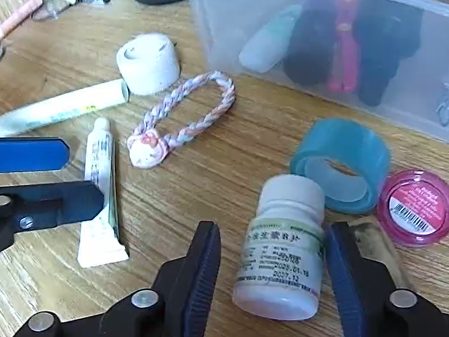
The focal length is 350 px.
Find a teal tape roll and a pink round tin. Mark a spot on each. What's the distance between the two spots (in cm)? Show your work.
Teal tape roll: pixel (339, 167), depth ~ 13.4 cm
Pink round tin: pixel (416, 207), depth ~ 13.3 cm
Gap across the image ~ 3.7 cm
Depth gap = 13.4 - 13.3 = 0.1 cm
Straight-line distance = sqrt(gap across the image**2 + depth gap**2) = sqrt(3.7**2 + 0.1**2) = 3.7 cm
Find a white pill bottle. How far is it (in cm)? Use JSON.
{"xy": [283, 252], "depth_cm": 11.1}
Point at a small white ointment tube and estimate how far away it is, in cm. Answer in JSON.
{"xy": [100, 239], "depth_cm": 14.5}
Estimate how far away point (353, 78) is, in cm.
16.9
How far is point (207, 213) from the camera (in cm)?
15.3
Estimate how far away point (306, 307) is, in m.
0.104
